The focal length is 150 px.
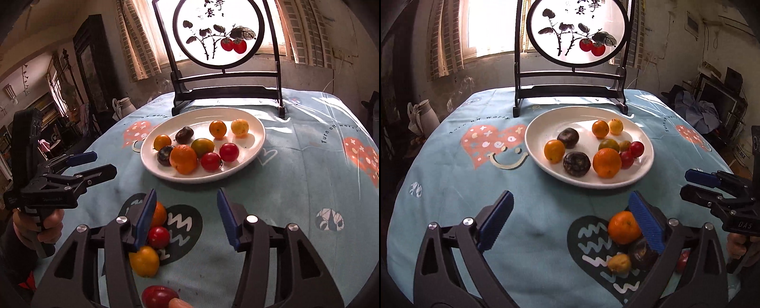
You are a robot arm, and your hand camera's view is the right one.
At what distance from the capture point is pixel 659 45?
0.848 metres

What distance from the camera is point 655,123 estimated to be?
0.401 meters

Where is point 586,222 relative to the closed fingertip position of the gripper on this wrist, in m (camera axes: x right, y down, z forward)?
(0.021, 0.061, 0.046)

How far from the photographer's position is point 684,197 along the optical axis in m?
0.117

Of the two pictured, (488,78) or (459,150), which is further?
(488,78)

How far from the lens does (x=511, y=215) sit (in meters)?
0.171

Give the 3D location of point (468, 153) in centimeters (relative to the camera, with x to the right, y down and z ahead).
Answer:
(-20.1, 0.5, 23.7)

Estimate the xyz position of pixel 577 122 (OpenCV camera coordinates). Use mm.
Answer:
(17, -70, 359)

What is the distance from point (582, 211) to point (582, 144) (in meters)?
0.147

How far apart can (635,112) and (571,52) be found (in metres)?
0.284

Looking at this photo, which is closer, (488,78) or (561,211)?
(561,211)

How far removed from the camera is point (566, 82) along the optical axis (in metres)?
1.006

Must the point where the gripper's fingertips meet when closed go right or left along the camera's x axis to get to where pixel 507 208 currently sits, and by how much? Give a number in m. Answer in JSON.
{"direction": "left", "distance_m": 0.048}

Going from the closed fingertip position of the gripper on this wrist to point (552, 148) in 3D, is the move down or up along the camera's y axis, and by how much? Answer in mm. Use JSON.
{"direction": "up", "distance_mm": 38}

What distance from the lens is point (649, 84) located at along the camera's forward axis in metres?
1.063

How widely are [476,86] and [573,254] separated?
3.730 ft

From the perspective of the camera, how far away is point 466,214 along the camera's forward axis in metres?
0.154

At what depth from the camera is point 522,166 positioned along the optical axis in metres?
0.243

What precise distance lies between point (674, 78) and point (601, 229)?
5.054 ft

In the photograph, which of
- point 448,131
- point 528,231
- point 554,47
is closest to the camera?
point 528,231

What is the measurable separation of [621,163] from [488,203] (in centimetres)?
21.1

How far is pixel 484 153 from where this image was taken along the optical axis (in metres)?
0.246

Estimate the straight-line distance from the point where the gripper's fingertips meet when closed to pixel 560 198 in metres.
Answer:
0.081

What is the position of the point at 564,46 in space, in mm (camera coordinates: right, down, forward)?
(-17, -309, 350)

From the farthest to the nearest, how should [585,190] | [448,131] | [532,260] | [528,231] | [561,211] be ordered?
[448,131] → [585,190] → [561,211] → [528,231] → [532,260]

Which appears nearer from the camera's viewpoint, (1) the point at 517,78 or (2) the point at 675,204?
(2) the point at 675,204

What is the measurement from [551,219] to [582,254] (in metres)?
0.062
